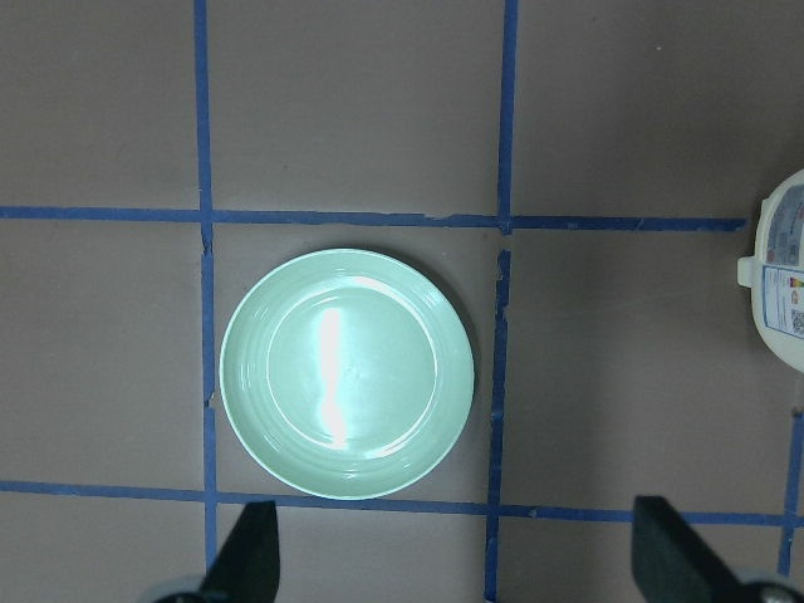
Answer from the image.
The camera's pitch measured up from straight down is 8 degrees.
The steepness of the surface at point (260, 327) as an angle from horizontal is 19 degrees.
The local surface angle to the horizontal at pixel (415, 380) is 2 degrees.
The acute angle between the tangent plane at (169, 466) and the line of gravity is 90 degrees.
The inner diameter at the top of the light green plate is 8 inches.
